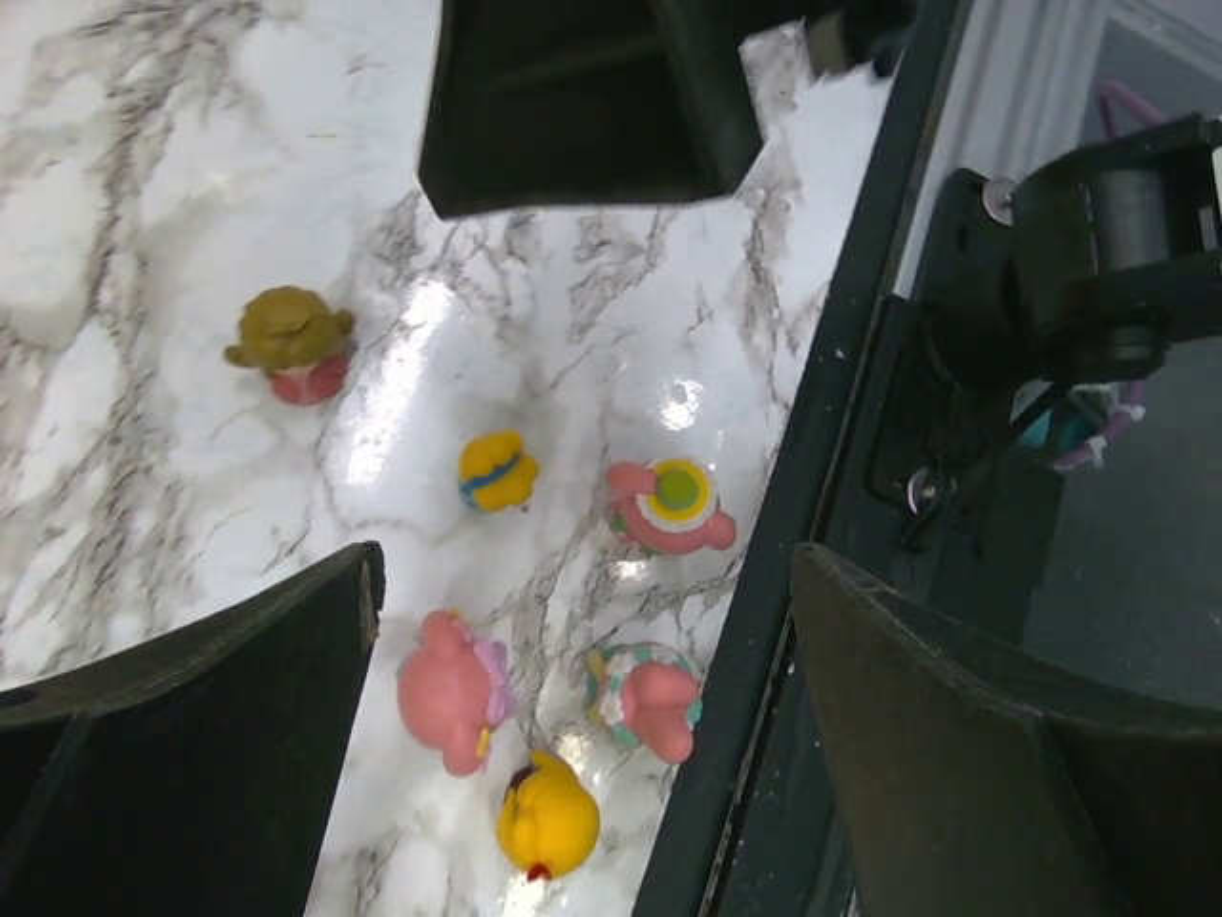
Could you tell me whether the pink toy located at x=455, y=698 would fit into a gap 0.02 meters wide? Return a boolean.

false

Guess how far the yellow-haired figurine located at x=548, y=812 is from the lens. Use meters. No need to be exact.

0.27

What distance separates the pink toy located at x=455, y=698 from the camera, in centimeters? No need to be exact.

26

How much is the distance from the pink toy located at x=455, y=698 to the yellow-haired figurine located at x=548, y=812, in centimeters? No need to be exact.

5

